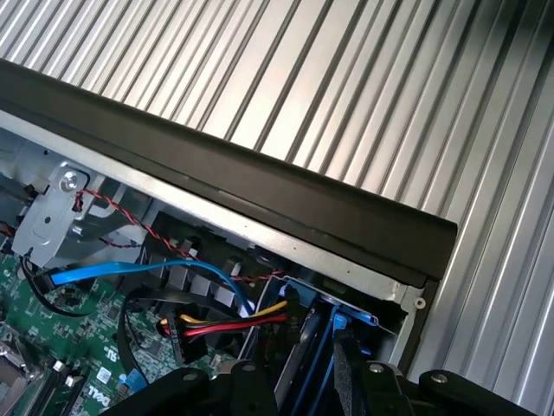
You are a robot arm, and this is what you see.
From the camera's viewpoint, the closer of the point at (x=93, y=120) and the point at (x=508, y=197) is the point at (x=93, y=120).
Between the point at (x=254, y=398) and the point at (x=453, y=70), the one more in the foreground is the point at (x=254, y=398).
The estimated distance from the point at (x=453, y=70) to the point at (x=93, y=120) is 0.35m.
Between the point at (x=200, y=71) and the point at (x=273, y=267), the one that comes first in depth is the point at (x=273, y=267).
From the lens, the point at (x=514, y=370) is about 0.28m away.
